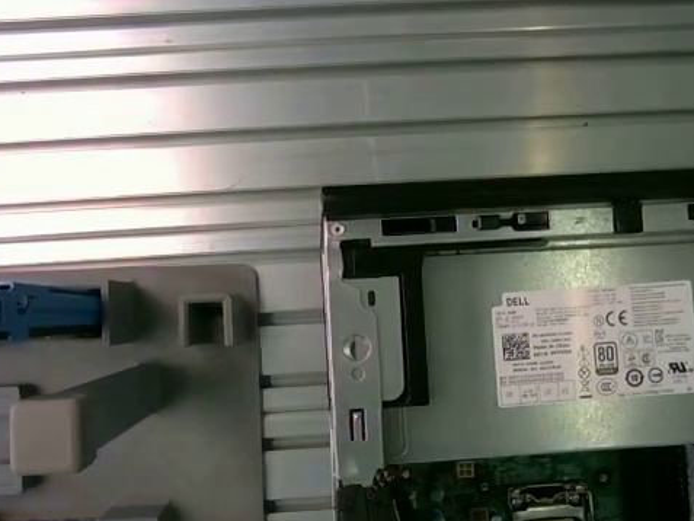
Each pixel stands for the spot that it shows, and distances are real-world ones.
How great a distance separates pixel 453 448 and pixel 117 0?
346mm

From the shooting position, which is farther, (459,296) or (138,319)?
(138,319)

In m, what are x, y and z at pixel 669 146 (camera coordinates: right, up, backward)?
(0.213, 0.075, -0.388)

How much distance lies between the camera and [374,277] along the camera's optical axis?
0.202 m

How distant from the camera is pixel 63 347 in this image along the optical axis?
35.1 centimetres

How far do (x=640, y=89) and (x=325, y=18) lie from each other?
0.214m

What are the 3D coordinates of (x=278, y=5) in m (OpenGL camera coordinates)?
(-0.045, 0.166, -0.381)

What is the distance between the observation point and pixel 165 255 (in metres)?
0.367

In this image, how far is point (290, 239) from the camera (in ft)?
1.217

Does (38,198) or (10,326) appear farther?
(38,198)

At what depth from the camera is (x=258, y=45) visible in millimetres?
379

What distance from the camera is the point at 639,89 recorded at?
390mm

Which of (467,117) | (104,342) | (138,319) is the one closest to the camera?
(104,342)

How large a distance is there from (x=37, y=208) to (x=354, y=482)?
286mm

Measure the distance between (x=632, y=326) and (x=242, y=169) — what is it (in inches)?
9.76

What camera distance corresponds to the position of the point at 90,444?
0.749 feet

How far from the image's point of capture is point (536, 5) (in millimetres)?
390
